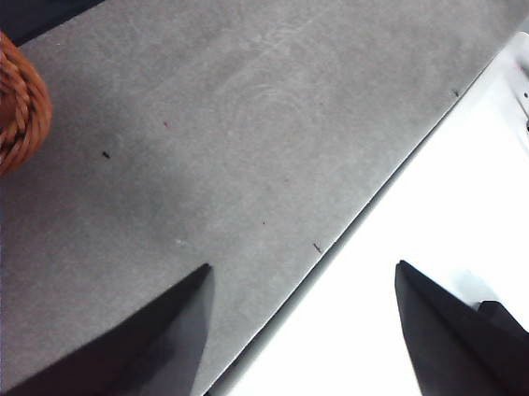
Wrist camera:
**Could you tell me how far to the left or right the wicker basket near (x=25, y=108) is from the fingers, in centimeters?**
To line the gripper up with the wicker basket near (x=25, y=108), it needs to move 13 cm left.

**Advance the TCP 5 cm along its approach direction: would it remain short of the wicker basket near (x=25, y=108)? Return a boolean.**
true

